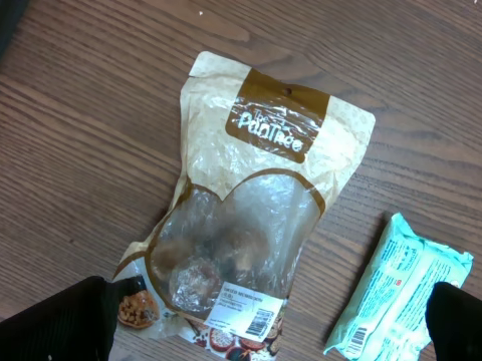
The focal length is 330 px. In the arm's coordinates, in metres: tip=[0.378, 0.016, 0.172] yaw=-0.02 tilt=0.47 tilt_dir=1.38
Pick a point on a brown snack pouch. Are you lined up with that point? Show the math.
Brown snack pouch: pixel (247, 191)
Going straight down, the gripper lands at: (250, 228)
Offset right in the image ~ -0.003 m
Offset up in the image ~ 0.028 m
Image right, in the arm's axes = (cos(yaw), sin(yaw)) = (cos(-0.02), sin(-0.02)) = (1.000, -0.020)
Image up, in the arm's axes = (-sin(yaw), cos(yaw)) = (0.020, 1.000)
Move = offset right * image right + offset up * image up = -0.003 * (1.000, -0.020) + 0.028 * (0.020, 1.000) = (-0.002, 0.028) m
New position = tip + move = (0.378, 0.016) + (-0.002, 0.028) = (0.376, 0.044) m
Length of the move = sqrt((-0.002)**2 + 0.028**2) = 0.028 m
Lined up (within 0.02 m)? 0.028 >= 0.02, so no
